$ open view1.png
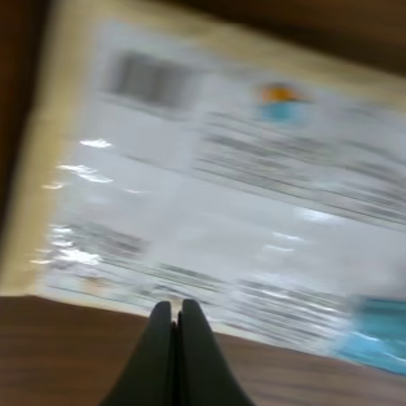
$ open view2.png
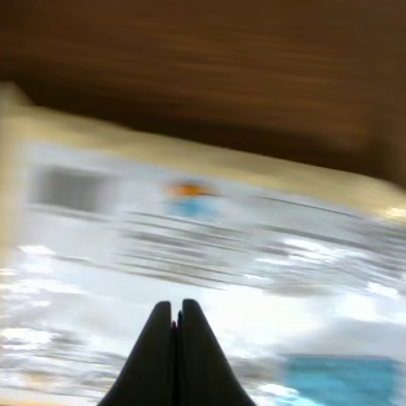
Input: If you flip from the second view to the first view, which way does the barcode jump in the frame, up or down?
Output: Up.
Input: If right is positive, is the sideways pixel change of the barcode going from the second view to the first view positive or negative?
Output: Positive.
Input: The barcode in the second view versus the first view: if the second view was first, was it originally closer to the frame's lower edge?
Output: Yes.
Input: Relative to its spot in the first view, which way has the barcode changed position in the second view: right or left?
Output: Left.
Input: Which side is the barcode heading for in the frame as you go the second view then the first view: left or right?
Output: Right.
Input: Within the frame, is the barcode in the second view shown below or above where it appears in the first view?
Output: Below.
